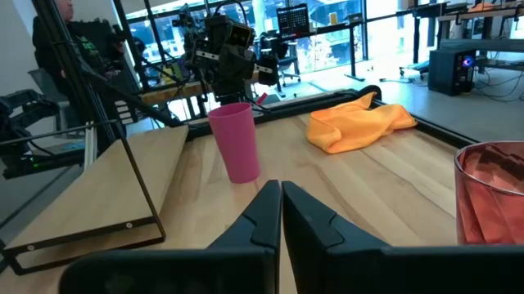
(1) Given the gripper's current pointing direction, how far ahead of the fingertips is the cup near (232,121), in centimetres? Reply in plain English.
Solution: The axial distance from the jaws to the cup near (232,121) is 31.9 centimeters.
(2) Determine whether the gripper is lined up with the cup near (232,121) to a tolerance of 4 centimeters.
Solution: No.
